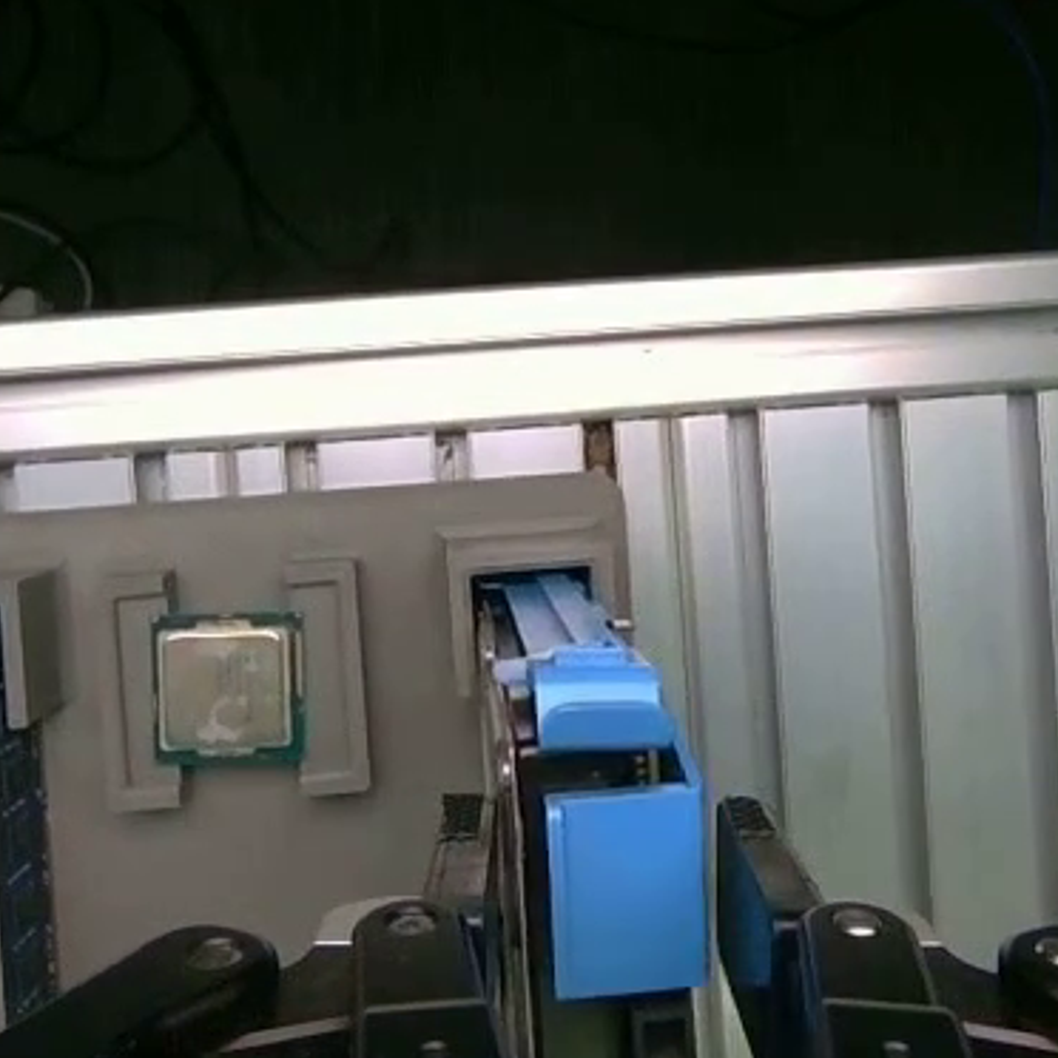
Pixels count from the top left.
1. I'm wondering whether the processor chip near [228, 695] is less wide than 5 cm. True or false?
true
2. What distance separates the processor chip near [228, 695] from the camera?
It's roughly 279 mm from the lens.
